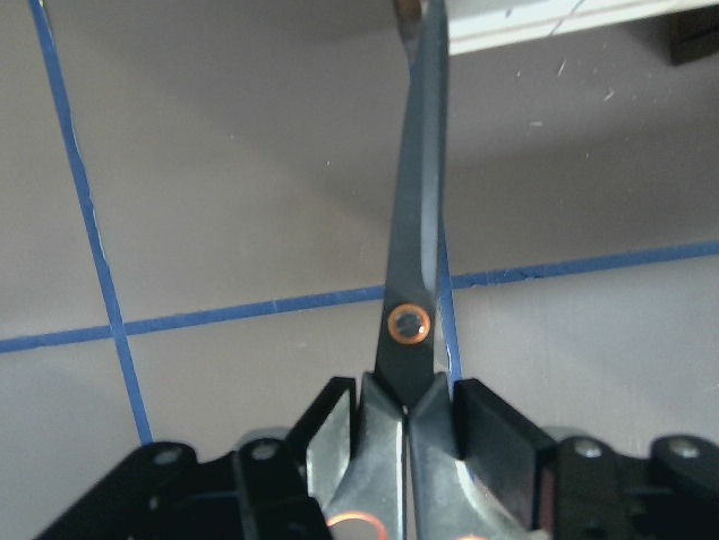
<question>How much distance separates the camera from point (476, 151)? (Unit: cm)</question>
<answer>33.9 cm</answer>
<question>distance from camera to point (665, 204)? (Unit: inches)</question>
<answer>13.4 in</answer>
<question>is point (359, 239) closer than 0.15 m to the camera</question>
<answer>no</answer>
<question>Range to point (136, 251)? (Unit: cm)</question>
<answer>36.1 cm</answer>
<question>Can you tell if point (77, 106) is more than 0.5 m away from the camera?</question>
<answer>no</answer>
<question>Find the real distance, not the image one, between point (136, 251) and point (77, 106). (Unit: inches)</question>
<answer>3.9 in</answer>
